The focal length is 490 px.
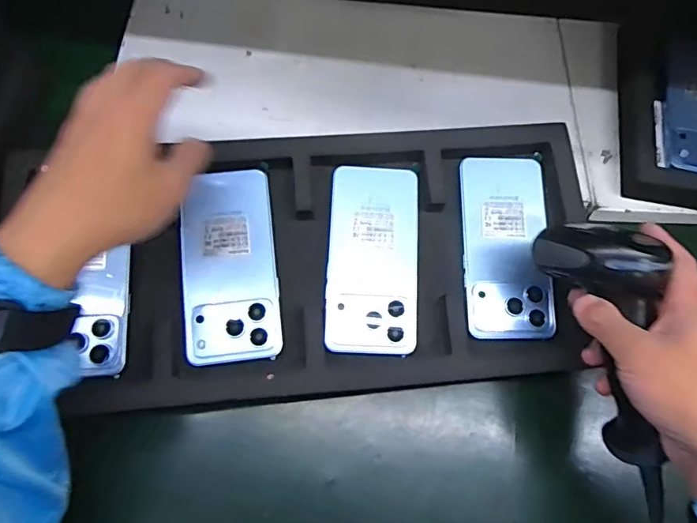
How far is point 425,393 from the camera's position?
41.0 centimetres

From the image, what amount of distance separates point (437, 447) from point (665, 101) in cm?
40.8

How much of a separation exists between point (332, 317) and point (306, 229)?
0.255 feet

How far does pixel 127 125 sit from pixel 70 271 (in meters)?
0.090

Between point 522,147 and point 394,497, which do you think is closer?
point 394,497

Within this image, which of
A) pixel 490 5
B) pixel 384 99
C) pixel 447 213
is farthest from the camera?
pixel 490 5

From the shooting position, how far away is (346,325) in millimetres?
399

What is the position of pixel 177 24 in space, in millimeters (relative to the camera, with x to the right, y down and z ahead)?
(-180, -249, 528)

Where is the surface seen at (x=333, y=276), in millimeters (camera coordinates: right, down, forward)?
(-12, 12, 410)

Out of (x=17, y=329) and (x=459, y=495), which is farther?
(x=459, y=495)

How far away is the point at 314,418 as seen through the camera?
1.318 feet

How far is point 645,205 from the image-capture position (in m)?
0.460

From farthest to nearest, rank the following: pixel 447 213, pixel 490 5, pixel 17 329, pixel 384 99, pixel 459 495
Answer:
pixel 490 5
pixel 384 99
pixel 447 213
pixel 459 495
pixel 17 329

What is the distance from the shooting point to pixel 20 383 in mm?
273

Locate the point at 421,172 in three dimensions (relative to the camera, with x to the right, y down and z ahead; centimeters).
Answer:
(6.4, -7.8, 43.2)

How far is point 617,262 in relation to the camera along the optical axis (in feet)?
1.046

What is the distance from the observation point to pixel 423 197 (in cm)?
42.7

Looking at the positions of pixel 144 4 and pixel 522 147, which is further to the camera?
pixel 144 4

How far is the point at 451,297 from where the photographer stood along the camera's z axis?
401mm

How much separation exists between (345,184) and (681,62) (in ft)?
1.251

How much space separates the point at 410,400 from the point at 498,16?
1.440ft

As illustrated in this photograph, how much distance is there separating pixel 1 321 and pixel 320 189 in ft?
0.790

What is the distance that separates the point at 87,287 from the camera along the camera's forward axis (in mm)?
394
